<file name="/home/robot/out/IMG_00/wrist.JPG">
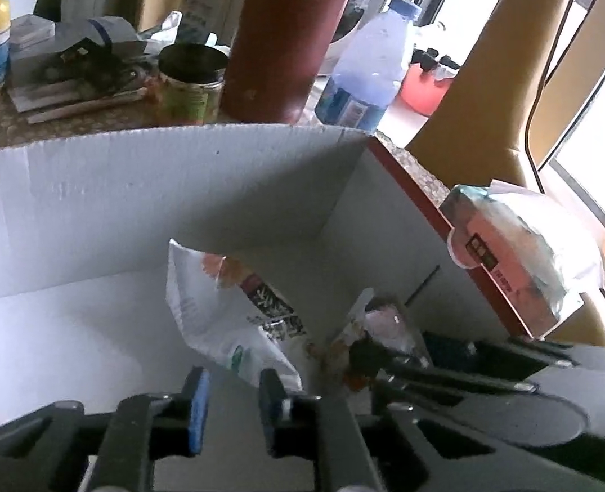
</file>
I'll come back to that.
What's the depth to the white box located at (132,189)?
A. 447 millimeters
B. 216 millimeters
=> B.
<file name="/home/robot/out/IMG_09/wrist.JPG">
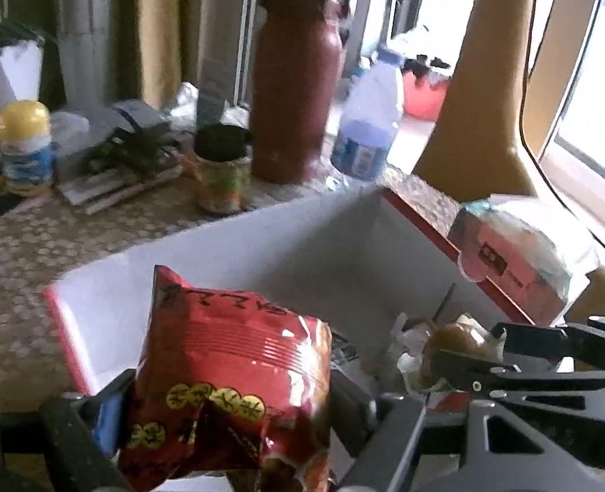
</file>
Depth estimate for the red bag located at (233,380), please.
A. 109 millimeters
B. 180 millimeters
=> A.
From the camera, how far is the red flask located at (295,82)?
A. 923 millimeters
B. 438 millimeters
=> B.
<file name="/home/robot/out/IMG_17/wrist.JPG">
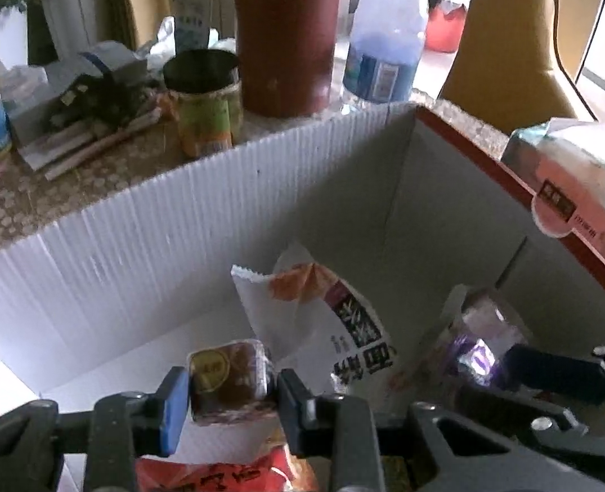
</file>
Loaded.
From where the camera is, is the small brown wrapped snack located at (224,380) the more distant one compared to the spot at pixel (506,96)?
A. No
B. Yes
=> A.
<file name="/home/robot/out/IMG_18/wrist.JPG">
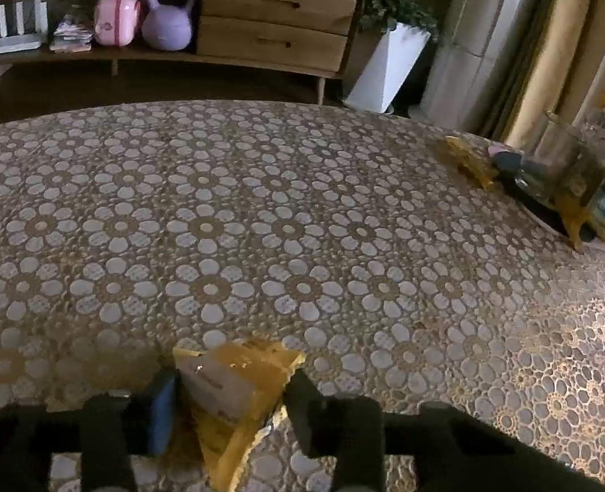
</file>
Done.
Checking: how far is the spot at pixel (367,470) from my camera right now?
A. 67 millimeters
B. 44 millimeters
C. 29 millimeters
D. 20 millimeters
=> A.
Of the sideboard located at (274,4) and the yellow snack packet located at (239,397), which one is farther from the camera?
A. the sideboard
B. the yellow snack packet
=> A.
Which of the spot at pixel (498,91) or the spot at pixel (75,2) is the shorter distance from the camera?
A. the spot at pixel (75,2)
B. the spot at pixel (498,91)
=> A.
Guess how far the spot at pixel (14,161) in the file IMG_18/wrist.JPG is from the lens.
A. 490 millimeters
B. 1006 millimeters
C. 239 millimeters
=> C.
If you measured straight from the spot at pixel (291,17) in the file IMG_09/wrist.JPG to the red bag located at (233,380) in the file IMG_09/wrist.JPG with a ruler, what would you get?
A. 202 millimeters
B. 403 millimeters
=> B.
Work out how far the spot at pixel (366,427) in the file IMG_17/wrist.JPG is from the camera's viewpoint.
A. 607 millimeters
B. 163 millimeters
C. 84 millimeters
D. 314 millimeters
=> C.
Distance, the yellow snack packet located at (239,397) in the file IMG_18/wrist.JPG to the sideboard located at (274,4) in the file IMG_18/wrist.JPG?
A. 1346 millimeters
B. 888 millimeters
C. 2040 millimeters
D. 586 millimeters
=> A.
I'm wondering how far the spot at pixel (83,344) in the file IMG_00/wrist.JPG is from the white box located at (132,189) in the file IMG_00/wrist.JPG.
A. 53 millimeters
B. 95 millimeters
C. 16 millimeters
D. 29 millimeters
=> B.
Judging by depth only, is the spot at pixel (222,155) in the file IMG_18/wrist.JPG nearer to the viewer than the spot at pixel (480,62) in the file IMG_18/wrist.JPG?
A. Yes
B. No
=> A.
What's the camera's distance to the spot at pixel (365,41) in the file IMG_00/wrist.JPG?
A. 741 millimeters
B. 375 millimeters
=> B.
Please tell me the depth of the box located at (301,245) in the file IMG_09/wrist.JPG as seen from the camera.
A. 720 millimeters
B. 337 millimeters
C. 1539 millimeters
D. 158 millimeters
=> B.
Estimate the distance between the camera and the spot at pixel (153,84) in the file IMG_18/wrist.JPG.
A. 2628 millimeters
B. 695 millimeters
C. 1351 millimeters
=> C.
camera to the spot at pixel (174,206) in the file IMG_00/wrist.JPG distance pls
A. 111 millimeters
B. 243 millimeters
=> B.
